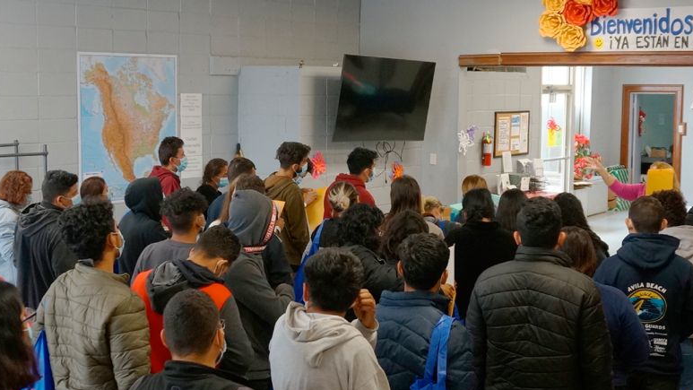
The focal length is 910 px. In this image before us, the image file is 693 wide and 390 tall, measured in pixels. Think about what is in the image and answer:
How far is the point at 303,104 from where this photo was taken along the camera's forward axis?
8.56 meters

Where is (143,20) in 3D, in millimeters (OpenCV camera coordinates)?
(-1738, -1499, 7846)

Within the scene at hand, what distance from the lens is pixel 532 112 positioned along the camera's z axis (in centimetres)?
1126

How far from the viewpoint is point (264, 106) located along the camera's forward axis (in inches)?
340

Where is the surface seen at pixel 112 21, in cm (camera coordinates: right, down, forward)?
(-195, -144, 762)

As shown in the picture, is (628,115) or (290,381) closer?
(290,381)

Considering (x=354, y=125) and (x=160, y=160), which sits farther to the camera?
(x=354, y=125)

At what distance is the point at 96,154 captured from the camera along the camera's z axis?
7.59 meters

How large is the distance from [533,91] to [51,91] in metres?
6.12

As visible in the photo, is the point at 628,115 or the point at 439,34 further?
the point at 628,115

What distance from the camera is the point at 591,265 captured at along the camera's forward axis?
358cm

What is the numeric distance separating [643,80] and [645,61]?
878cm

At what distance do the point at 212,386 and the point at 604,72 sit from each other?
1495 cm

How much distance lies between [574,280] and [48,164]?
17.2 feet

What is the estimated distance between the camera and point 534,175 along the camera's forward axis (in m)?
10.7

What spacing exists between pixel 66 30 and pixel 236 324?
15.6 feet

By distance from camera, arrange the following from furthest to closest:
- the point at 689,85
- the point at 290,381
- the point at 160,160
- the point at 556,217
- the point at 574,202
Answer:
the point at 689,85, the point at 160,160, the point at 574,202, the point at 556,217, the point at 290,381

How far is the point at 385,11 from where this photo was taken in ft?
32.3

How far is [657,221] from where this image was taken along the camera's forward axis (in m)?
3.90

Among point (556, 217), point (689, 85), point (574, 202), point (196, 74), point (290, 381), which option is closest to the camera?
point (290, 381)

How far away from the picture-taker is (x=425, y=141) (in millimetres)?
9884

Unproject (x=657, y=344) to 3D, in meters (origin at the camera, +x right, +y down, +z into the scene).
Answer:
(1.33, 0.64, 3.86)

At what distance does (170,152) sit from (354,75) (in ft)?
9.14
